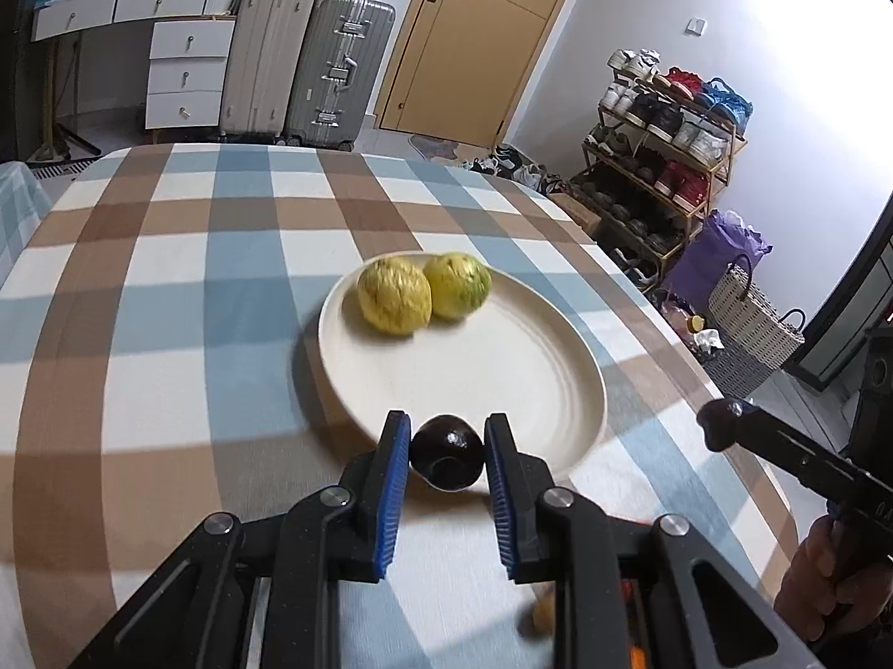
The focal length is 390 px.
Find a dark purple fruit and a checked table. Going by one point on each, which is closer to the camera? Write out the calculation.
Dark purple fruit: pixel (446, 451), depth ≈ 11.6 cm
Checked table: pixel (144, 320), depth ≈ 19.5 cm
Compare the depths: 11.6 < 19.5
Answer: dark purple fruit
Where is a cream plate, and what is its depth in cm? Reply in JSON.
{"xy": [520, 370], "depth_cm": 27.9}
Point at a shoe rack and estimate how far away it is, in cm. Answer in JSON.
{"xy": [664, 138], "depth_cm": 129.0}
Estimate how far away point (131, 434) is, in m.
0.145
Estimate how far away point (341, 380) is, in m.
0.208
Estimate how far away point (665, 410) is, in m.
0.313
